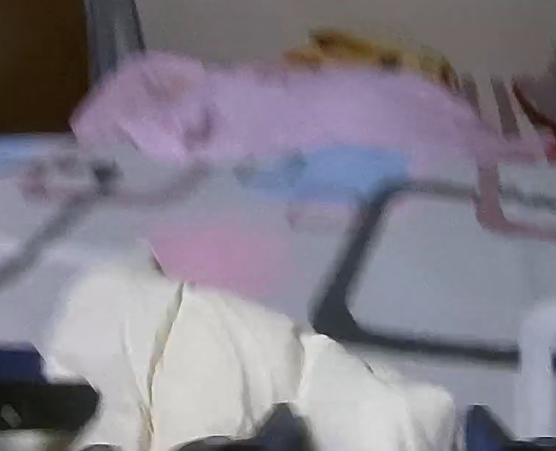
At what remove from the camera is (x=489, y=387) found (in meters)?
0.340

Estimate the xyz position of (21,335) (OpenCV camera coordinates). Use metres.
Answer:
(-0.223, 0.086, 0.427)

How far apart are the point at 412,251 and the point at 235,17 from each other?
1713mm

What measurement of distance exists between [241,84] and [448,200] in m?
0.510

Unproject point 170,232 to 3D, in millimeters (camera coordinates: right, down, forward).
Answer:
(-110, 6, 551)

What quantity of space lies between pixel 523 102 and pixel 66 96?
1.826 meters

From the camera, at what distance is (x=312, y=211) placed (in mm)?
556

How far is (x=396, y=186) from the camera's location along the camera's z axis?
58.5 centimetres

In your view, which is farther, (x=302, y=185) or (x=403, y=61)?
(x=403, y=61)

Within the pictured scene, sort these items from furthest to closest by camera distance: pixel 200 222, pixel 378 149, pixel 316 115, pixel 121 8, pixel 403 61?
pixel 121 8
pixel 403 61
pixel 316 115
pixel 378 149
pixel 200 222

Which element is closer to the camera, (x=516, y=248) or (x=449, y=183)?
(x=516, y=248)

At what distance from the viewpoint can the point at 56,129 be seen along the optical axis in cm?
234.6

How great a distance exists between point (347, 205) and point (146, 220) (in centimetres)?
21.2

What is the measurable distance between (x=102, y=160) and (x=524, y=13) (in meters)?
1.566

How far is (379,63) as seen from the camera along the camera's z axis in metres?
1.528

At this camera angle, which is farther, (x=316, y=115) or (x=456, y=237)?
(x=316, y=115)

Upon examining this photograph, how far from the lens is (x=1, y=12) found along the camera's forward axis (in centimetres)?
213.1

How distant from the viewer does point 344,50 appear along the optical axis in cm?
158.0

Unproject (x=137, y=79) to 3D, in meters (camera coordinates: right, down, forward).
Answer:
(-0.351, -0.359, 1.286)

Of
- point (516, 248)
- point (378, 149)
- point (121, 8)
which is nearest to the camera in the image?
point (516, 248)

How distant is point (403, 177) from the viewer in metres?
0.601

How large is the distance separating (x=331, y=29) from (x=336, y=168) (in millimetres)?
1412

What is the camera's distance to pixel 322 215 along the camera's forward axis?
547mm
